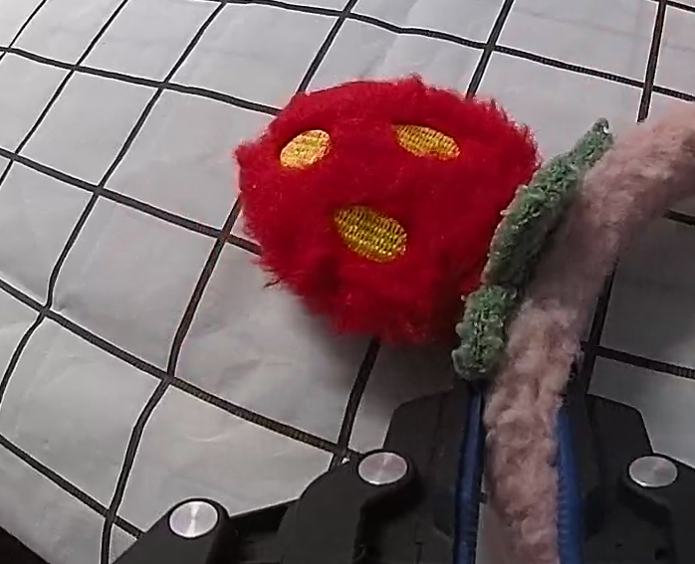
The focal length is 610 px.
How far away does the surface at (17,280) sit from the point where this was shot? (in millimetres) Tell me briefly.
Answer: Maybe 171 mm.
So is the surface at (521,25) further from the camera than 400 mm, would you say? Return a boolean.
Answer: False
Say the depth of the surface at (225,20). (in millimetres) Tell me briefly.
Answer: 192 mm, roughly.
